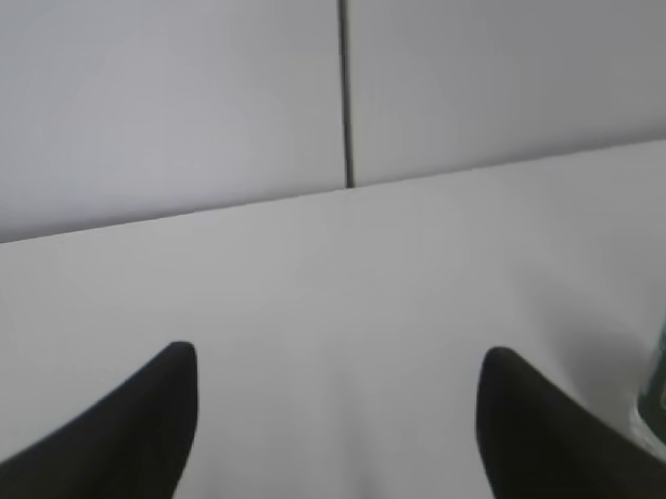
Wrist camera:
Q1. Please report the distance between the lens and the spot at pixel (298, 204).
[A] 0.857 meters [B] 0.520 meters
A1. [B] 0.520 meters

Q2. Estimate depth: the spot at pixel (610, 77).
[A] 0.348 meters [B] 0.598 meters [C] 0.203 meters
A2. [B] 0.598 meters

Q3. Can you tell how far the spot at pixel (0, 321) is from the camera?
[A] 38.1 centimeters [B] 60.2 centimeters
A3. [A] 38.1 centimeters

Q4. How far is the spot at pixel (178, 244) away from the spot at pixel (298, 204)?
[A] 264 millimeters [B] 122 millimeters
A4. [B] 122 millimeters

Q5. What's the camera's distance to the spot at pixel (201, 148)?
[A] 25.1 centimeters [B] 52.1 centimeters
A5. [B] 52.1 centimeters

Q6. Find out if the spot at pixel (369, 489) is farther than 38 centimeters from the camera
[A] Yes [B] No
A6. [B] No

